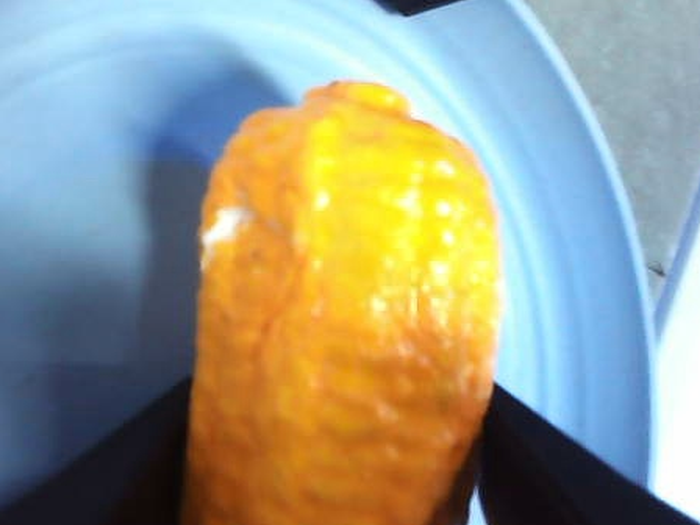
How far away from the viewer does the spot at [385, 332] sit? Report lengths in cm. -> 9.1 centimeters.
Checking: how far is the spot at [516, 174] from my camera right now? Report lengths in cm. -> 17.9 centimeters.
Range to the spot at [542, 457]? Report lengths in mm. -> 93 millimeters.
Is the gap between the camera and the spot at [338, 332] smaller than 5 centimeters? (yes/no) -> No.
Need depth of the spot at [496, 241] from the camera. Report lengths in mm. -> 102 millimeters.
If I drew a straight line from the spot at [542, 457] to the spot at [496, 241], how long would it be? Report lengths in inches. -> 1.2 inches.
